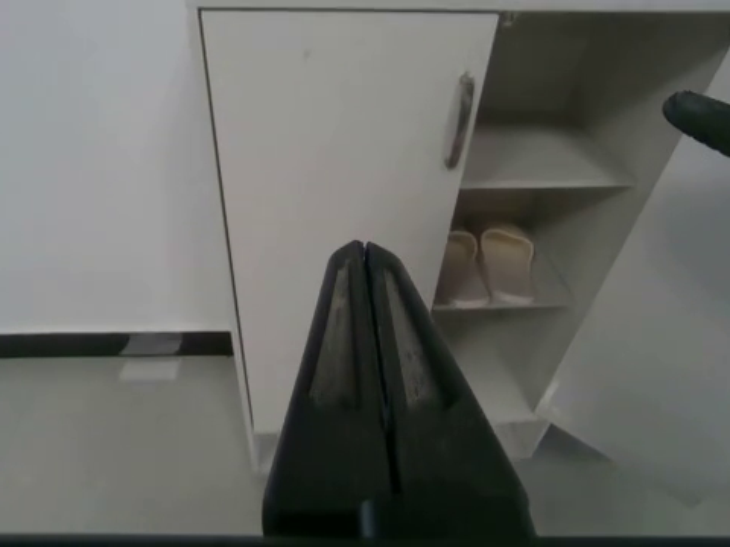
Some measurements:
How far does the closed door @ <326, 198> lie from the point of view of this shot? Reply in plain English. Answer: Seen from the camera, the closed door @ <326, 198> lies at a depth of 57.0cm.
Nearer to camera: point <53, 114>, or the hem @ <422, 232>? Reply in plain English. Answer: This photo doesn't show any hem.
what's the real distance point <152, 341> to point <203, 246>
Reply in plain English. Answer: The estimated distance from point <203, 246> to point <152, 341> is 29.3cm.
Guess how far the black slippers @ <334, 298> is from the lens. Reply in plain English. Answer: I can't tell, because I don't see any black slippers.
